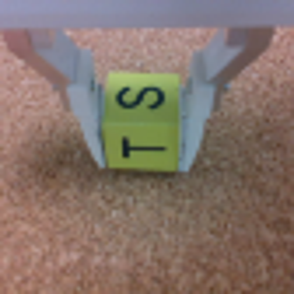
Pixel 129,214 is 0.0 inches above the tabletop.
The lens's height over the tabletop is 6.2 inches.
